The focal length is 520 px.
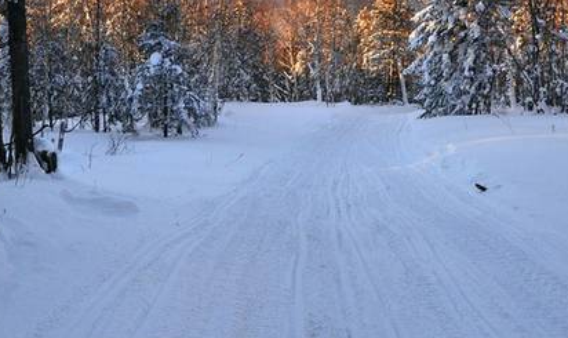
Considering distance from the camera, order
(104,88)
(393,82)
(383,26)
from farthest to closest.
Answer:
(393,82) → (383,26) → (104,88)

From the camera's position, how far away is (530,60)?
28.3 meters

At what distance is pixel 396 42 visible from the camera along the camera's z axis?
4207cm

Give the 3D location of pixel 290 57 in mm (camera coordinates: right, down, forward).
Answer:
(665, -11824, 54797)

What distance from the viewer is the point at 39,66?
902 inches

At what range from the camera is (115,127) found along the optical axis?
76.5 ft

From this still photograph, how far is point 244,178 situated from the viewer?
433 inches

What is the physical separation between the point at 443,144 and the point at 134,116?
11.6 metres

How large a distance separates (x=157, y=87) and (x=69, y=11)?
11.9m

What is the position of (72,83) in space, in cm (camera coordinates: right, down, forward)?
(-982, -398, 2425)

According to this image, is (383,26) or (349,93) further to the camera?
(349,93)

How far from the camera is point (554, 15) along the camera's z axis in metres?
27.8

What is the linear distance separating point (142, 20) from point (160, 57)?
6.93 metres

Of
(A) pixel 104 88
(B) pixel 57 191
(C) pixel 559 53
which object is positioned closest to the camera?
(B) pixel 57 191

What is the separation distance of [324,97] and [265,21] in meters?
9.63

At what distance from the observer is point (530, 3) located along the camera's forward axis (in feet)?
77.0

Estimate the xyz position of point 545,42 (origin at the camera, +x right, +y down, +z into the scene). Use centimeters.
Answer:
(1412, -686, 2780)

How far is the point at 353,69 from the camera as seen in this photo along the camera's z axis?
51070mm

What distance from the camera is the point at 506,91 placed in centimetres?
3355

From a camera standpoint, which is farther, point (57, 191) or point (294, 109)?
point (294, 109)

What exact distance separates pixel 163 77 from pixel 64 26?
11719 millimetres

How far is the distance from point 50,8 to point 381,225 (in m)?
21.7

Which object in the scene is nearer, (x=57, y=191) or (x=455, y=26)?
(x=57, y=191)
